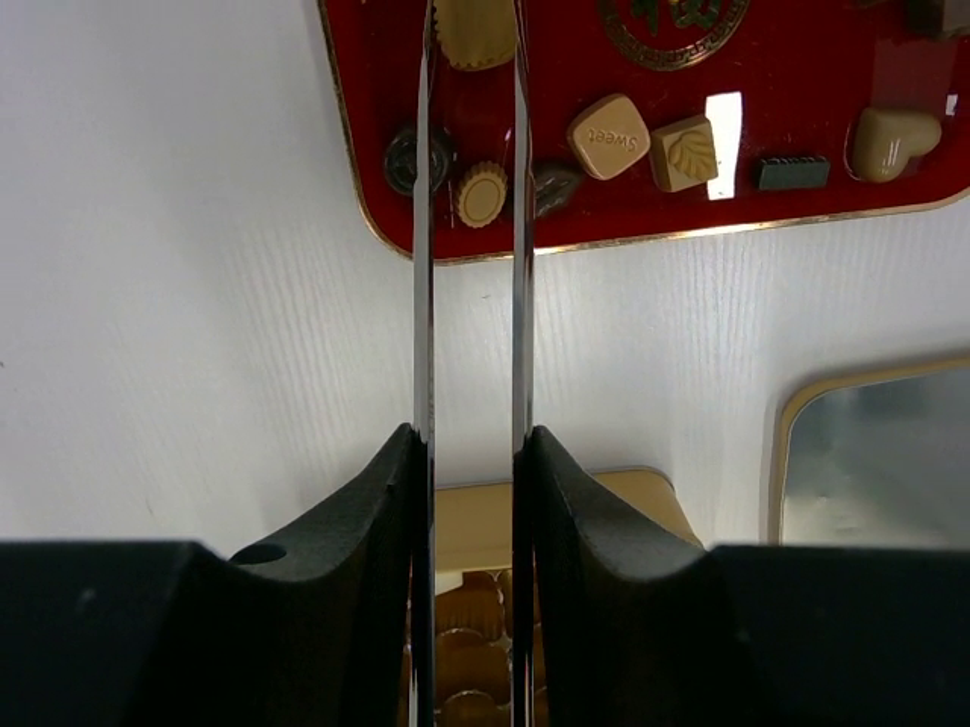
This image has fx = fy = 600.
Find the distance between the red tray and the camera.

0.216 m

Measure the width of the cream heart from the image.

0.027 m

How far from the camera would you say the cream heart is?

0.217 m

